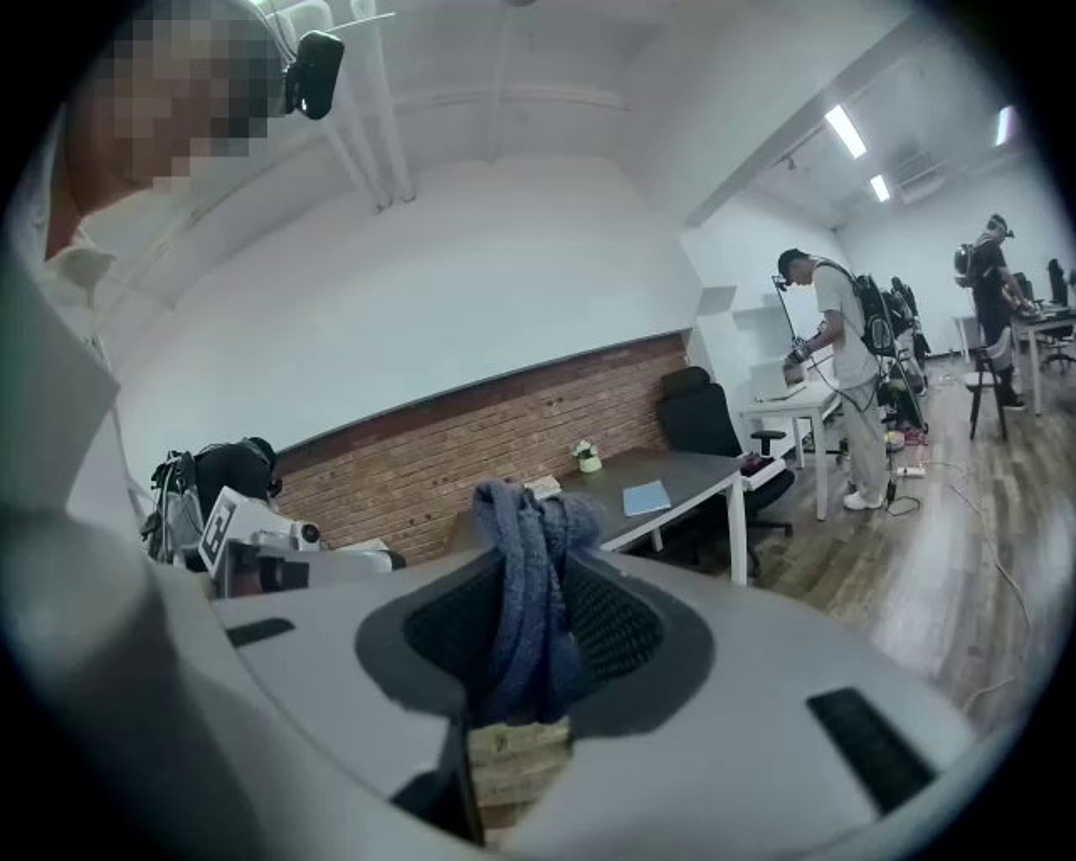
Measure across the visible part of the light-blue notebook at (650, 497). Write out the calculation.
Actual size ~ 15.2 cm
Edge pixels: (623, 504), (666, 493)
Apparent size = sqrt((666 - 623)**2 + (504 - 493)**2) = 44 px
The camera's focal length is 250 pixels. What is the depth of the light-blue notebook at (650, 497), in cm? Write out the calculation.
Distance = focal length * actual size / apparent size = 250 * 15.2 / 44 = 86.4 cm
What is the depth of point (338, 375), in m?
1.153
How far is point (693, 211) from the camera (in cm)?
120.4
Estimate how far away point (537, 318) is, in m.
1.360
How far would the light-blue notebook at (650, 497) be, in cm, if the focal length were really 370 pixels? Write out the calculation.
Distance = focal length * actual size / apparent size = 370 * 15.2 / 44 = 127.8 cm
